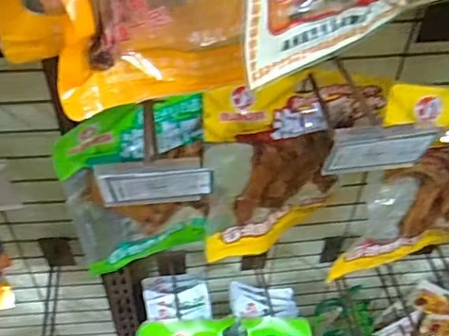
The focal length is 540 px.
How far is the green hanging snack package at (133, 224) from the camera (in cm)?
50.3
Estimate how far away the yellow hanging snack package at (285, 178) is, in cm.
51.8
